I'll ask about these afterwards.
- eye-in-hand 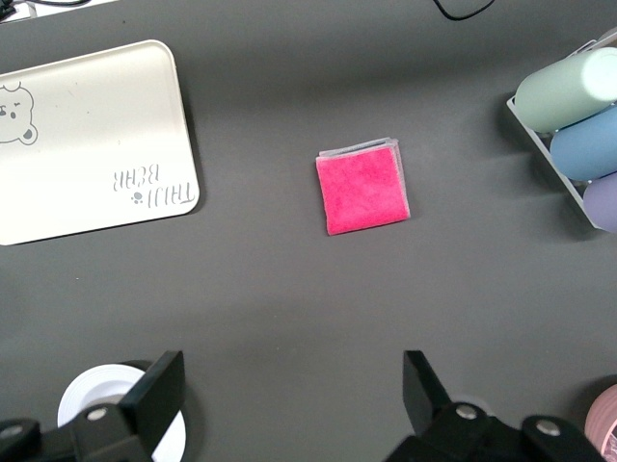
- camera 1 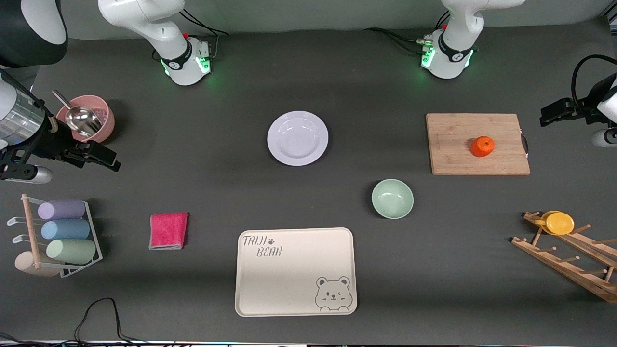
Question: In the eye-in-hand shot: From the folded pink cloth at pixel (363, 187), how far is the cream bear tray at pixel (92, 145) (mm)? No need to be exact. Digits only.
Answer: 436

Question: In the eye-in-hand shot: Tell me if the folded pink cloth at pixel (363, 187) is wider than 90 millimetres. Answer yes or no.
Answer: yes

